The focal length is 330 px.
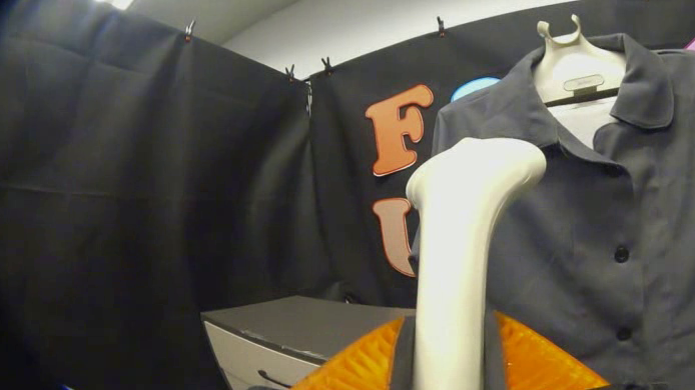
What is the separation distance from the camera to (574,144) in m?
0.26

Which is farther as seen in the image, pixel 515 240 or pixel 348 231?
pixel 348 231

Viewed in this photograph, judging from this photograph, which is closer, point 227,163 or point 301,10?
point 227,163

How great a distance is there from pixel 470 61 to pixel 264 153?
2.907ft

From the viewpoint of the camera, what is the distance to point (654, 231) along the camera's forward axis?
0.21 metres

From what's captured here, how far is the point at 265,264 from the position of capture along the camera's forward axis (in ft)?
3.82

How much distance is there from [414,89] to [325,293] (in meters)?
1.01

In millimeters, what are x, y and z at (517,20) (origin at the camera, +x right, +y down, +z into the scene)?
(594, -778, 959)

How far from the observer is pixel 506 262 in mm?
304

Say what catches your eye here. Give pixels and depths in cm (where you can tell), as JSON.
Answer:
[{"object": "dark grey button-up shirt", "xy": [681, 248], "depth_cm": 18.2}, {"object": "pale hanger form", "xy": [577, 68]}, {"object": "cream-white garment steamer", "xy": [455, 278], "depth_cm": 12.2}]

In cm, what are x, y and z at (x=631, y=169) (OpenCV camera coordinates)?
(27.1, -2.7, 23.0)

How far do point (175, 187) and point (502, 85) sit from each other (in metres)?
0.95

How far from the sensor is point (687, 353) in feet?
0.47

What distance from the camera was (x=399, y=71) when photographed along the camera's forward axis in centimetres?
127.2

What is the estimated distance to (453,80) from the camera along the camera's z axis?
1.09 metres

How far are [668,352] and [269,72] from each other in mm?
1611

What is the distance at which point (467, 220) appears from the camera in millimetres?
135

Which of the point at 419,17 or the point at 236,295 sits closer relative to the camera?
the point at 236,295
